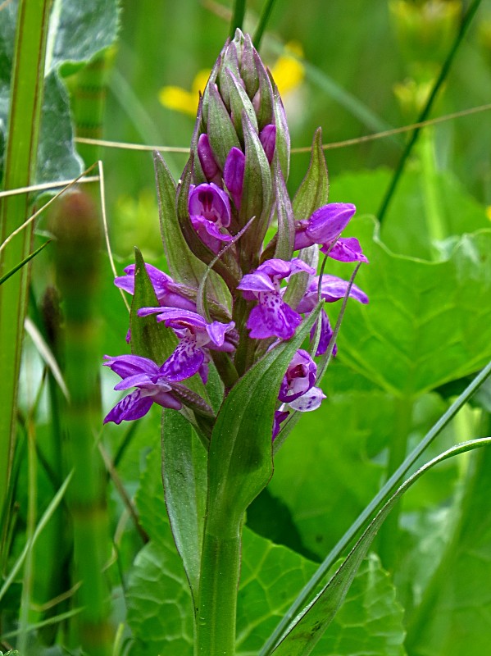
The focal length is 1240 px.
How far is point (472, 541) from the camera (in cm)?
31.0
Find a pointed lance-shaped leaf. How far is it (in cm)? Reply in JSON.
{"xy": [247, 435], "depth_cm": 19.9}
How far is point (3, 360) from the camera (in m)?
0.249
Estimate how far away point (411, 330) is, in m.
0.292
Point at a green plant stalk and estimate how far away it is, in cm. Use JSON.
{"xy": [392, 466], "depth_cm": 29.8}
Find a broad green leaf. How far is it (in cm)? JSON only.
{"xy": [185, 490], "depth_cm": 21.5}
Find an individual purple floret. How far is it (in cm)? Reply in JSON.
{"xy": [191, 341], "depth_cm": 20.4}
